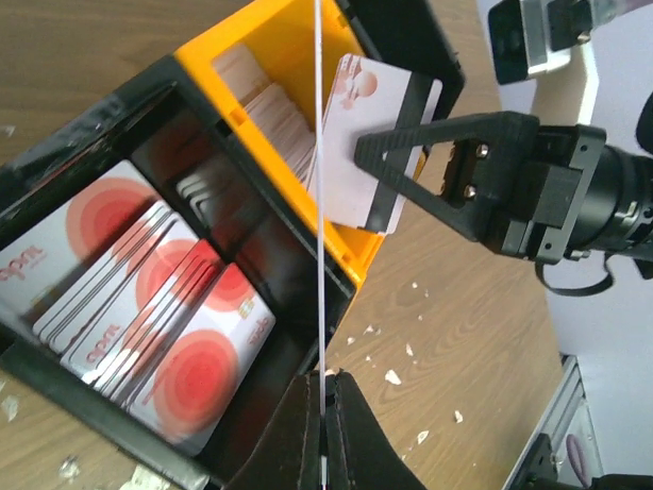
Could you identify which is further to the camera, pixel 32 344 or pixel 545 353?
pixel 545 353

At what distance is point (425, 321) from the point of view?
408 millimetres

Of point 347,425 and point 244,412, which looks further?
point 244,412

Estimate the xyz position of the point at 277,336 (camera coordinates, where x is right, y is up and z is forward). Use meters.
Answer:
(-0.031, -0.057, 0.257)

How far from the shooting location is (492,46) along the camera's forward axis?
0.231 m

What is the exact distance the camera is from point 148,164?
21.3 cm

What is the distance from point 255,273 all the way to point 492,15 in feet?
0.631

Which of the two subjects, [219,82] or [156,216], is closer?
[219,82]

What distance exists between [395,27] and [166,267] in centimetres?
27.5

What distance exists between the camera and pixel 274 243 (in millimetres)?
214

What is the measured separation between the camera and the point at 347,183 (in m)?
0.228

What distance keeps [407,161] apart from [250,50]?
0.139 meters

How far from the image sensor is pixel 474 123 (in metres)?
0.203

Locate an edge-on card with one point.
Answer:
(319, 204)

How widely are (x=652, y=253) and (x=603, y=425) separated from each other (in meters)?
0.662

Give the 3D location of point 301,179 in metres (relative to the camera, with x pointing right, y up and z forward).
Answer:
(-0.017, 0.045, 0.285)

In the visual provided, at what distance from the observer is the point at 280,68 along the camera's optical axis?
282mm

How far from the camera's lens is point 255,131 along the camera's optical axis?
0.618 ft
